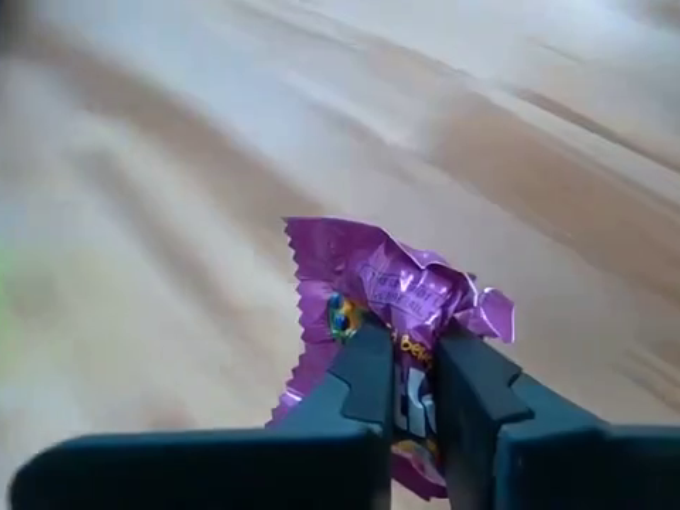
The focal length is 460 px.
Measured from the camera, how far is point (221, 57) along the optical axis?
11.90 inches

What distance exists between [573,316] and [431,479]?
0.347ft

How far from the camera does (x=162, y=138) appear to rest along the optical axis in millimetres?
317

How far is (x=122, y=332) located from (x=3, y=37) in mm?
380

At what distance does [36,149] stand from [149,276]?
7.93 inches

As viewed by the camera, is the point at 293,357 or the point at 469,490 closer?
the point at 469,490

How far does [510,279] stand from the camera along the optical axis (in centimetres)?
18.1

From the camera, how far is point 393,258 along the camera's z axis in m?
0.104

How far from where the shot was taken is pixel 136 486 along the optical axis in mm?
37

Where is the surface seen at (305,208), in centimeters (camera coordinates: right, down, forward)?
(-1.7, -2.4, 24.2)

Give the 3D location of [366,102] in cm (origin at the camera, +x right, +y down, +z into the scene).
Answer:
(1.4, -7.8, 23.6)

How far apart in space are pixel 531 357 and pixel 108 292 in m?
0.267

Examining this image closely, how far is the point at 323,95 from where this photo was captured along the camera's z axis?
252 mm

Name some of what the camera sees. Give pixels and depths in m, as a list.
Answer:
- purple-magenta candy packet (388, 289): 0.101 m

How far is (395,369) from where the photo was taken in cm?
8.4

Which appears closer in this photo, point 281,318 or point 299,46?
point 281,318

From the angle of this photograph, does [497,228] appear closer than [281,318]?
Yes

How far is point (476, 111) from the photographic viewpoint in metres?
0.203
